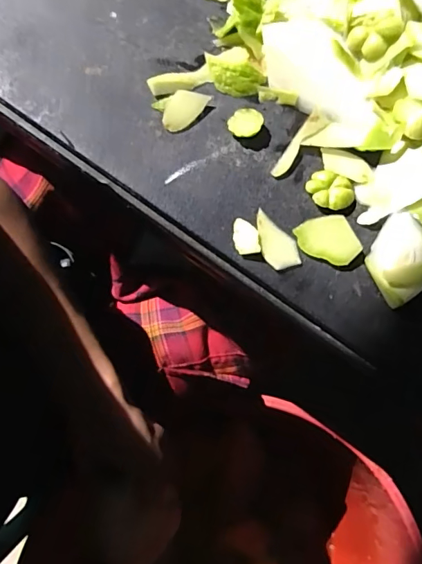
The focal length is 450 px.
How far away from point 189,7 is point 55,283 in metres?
0.279

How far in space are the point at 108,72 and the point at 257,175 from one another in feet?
0.521

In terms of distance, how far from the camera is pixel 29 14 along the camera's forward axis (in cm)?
40.4

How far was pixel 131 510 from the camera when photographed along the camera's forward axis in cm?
38.5

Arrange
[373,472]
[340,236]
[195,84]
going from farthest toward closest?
[373,472]
[195,84]
[340,236]

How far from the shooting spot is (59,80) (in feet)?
1.272

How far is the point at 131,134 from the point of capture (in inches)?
14.86

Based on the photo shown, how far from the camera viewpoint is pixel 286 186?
37.2 cm

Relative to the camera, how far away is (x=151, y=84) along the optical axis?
1.257 ft

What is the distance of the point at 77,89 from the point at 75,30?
60 millimetres

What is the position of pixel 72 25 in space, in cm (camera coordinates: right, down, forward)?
(-12.3, -22.8, 39.9)

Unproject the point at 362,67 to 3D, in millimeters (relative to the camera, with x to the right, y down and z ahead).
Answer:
(133, -188, 394)

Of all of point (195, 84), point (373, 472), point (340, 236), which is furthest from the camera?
point (373, 472)

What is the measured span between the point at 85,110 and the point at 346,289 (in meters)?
0.262

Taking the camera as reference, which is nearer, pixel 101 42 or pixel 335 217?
pixel 335 217

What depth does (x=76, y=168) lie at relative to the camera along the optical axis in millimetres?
379

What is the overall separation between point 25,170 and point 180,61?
0.625 ft

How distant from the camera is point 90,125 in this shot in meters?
0.375

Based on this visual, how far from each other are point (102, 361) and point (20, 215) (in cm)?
14.1

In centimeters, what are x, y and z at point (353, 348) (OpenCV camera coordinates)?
(10.8, 5.0, 34.2)

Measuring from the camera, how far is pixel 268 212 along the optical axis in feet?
1.194

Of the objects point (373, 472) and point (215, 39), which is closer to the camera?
point (215, 39)

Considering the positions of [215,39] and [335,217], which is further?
[215,39]
